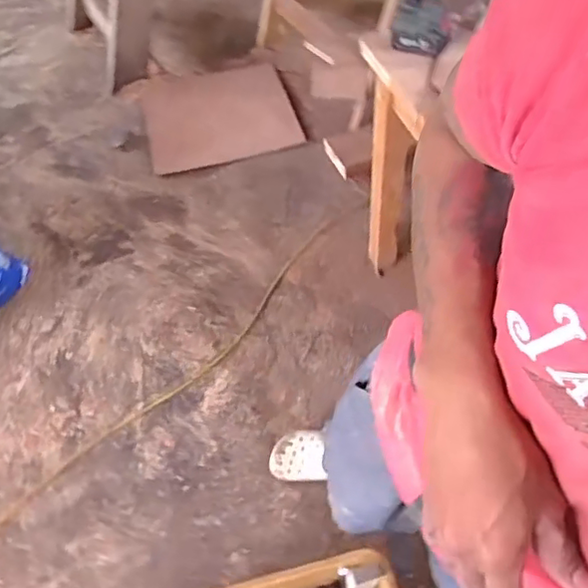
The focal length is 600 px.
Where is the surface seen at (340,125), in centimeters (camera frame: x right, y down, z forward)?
(16.0, -58.9, 202.1)

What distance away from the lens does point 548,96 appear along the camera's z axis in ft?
0.78

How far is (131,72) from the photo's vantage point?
2.24 m

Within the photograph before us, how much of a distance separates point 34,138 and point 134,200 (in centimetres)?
46.5

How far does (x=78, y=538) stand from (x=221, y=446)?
36.5cm

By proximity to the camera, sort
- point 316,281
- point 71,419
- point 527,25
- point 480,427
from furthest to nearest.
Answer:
point 316,281
point 71,419
point 480,427
point 527,25

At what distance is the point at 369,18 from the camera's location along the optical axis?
98.35 inches

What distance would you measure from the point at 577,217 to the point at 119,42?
232.5cm

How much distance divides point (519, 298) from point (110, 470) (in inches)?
54.09

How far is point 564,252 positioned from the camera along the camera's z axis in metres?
0.26

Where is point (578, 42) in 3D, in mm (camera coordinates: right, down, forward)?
(106, -94, 214)

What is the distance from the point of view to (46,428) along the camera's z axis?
153.9 centimetres

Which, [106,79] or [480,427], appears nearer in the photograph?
[480,427]

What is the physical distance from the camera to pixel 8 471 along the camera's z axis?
1.49 metres

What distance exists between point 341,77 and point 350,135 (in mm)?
192

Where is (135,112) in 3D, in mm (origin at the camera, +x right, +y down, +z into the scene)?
(-604, -691, 2190)

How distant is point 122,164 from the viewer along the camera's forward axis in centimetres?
199.3

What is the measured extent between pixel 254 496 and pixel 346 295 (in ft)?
1.92

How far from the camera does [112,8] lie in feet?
7.10

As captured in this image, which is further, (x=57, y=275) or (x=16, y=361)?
(x=57, y=275)

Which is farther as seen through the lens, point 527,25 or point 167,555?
point 167,555

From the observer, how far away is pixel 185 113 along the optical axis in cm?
223.8

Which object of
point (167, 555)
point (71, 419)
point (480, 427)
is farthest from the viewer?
point (71, 419)
